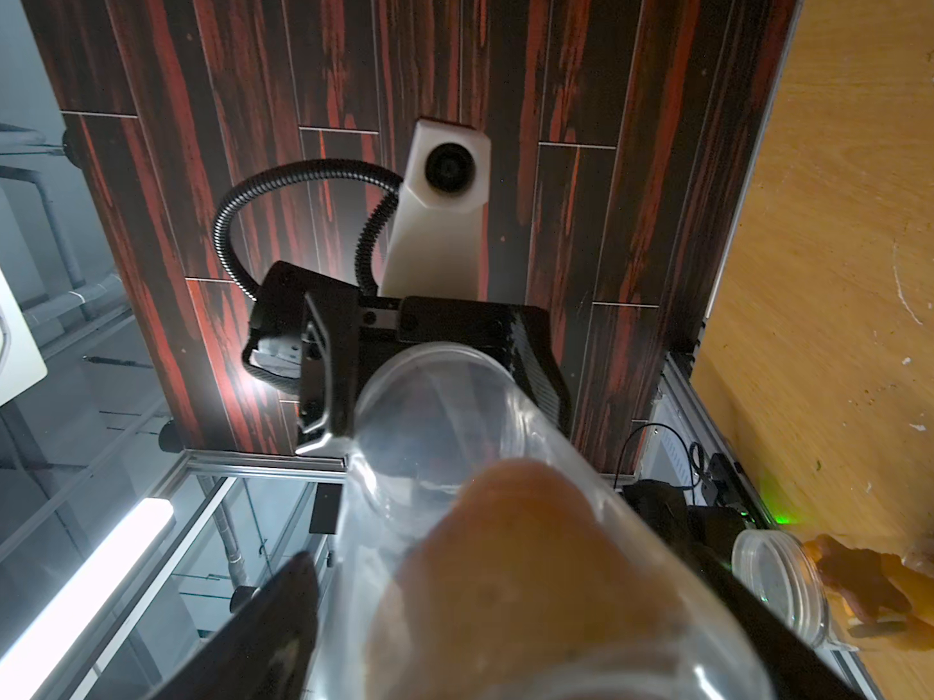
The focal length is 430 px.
Need the vertical delta between the gripper's pointing axis and the jar near <851, 595> in end-effector coordinates. (Unit: m) Digits only. Positive means up.
-0.173

Does the jar near <851, 595> lie left or right of the jaws?
right

Along the direction of approach, how far does the jar near <851, 595> lie ahead of the tips (m)? Digits only.
0.110

